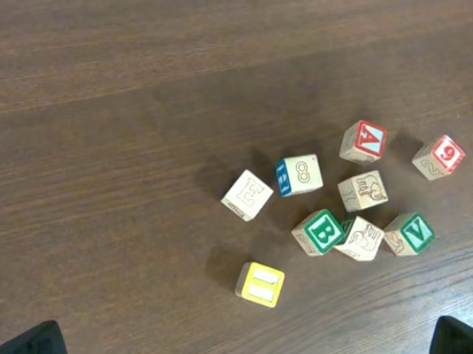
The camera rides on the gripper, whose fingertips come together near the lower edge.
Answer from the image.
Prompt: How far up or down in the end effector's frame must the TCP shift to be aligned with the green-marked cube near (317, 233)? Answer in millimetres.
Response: Down 91 mm.

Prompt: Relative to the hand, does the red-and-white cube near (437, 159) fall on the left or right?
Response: Right.

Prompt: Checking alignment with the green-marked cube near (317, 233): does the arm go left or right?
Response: Right.

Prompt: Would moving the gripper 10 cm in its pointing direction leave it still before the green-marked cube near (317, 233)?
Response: Yep.

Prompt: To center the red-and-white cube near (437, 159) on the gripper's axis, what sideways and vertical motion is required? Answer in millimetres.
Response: Right 185 mm, then down 46 mm.

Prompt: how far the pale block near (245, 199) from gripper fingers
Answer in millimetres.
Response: 224 mm.

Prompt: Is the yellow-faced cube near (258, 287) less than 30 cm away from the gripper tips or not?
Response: Yep.

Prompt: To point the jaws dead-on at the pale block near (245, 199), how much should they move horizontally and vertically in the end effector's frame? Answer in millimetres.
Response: Left 4 mm, then down 60 mm.

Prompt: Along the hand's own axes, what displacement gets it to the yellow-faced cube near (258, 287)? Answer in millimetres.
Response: Right 6 mm, then down 121 mm, then forward 175 mm.

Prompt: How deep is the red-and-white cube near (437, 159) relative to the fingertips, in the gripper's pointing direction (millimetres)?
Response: 281 mm.

